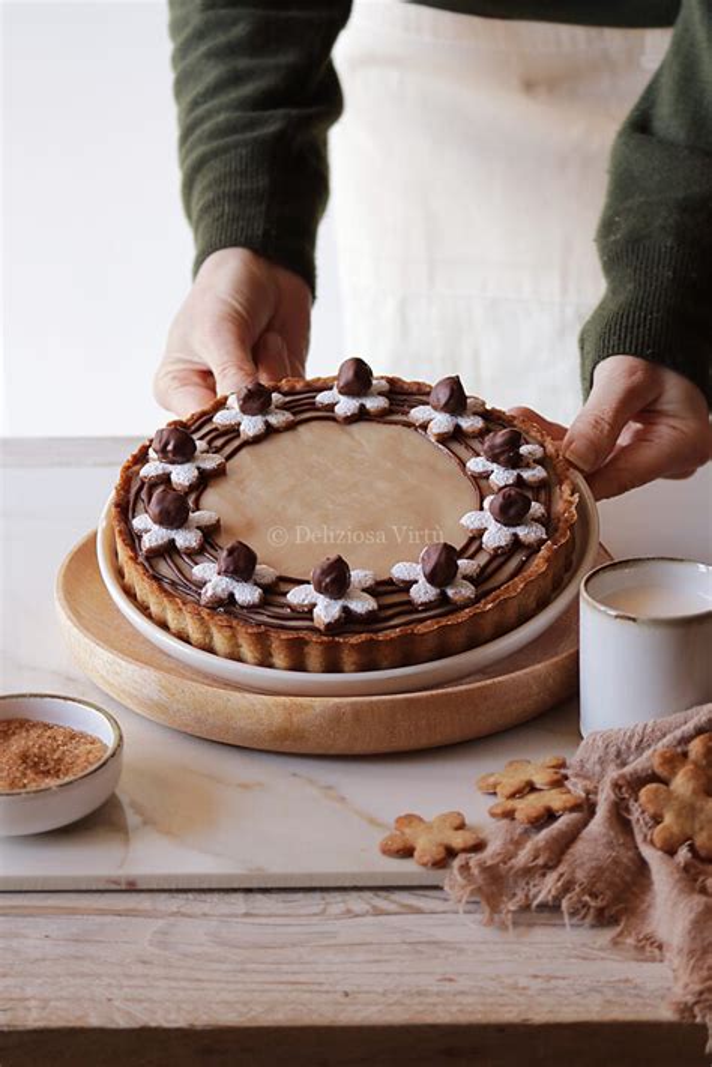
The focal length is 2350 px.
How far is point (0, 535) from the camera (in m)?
1.57
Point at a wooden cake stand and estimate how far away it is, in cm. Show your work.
Location: (304, 713)
Edges: (74, 658), (570, 695)
Span in the image = √((570 - 74)² + (695 - 658)²) = 497 px
True span ≈ 27.0 cm
Depth = focal length · true span / span in the image = 2350 · 27.0 / 497 = 127.7 cm
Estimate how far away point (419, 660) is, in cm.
128.3
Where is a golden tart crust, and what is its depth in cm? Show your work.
Location: (350, 642)
Edges: (129, 592), (567, 570)
Span in the image = √((567 - 129)² + (592 - 570)²) = 439 px
True span ≈ 24.0 cm
Depth = focal length · true span / span in the image = 2350 · 24.0 / 439 = 128.5 cm
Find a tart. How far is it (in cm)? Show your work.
Location: (346, 522)
Edges: (116, 531), (576, 513)
Span in the image = √((576 - 116)² + (531 - 513)²) = 460 px
True span ≈ 26.3 cm
Depth = focal length · true span / span in the image = 2350 · 26.3 / 460 = 134.4 cm
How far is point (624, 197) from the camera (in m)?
1.68
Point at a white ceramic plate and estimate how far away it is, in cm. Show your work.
Location: (358, 680)
Edges: (132, 625), (574, 598)
Span in the image = √((574 - 132)² + (625 - 598)²) = 443 px
True span ≈ 24.1 cm
Depth = focal length · true span / span in the image = 2350 · 24.1 / 443 = 127.8 cm
